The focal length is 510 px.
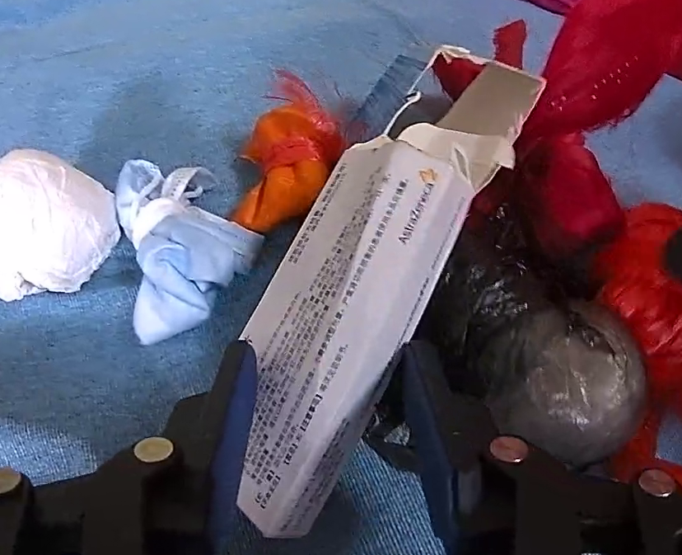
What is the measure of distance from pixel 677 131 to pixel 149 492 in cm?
38.4

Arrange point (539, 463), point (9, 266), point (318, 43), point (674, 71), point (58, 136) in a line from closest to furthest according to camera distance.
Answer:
1. point (539, 463)
2. point (9, 266)
3. point (58, 136)
4. point (318, 43)
5. point (674, 71)

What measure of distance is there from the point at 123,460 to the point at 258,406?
0.050 metres

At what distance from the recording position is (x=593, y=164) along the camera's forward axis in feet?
0.606

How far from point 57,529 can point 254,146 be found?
6.85 inches

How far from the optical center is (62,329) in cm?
16.3

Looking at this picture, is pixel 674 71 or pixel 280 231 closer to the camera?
pixel 280 231

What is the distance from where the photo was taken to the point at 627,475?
0.456ft

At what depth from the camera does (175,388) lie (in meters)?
0.157

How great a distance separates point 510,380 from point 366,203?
0.059 metres

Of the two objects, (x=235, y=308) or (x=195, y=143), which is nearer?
(x=235, y=308)

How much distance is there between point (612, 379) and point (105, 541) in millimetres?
122

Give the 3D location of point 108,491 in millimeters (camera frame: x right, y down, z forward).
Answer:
(-36, 34, 69)

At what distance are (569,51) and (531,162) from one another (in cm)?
5.8

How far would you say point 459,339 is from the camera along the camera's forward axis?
5.35 inches

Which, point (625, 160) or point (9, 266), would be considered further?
point (625, 160)

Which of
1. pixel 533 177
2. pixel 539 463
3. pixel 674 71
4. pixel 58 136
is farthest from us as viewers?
pixel 674 71

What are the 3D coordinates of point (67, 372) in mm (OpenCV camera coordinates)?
(-93, 34, 154)

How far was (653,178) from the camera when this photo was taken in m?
0.254

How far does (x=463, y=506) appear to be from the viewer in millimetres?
73

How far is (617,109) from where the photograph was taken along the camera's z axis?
14.4 centimetres

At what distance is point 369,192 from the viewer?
127 millimetres

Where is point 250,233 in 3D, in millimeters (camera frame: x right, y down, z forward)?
(-33, -16, 181)
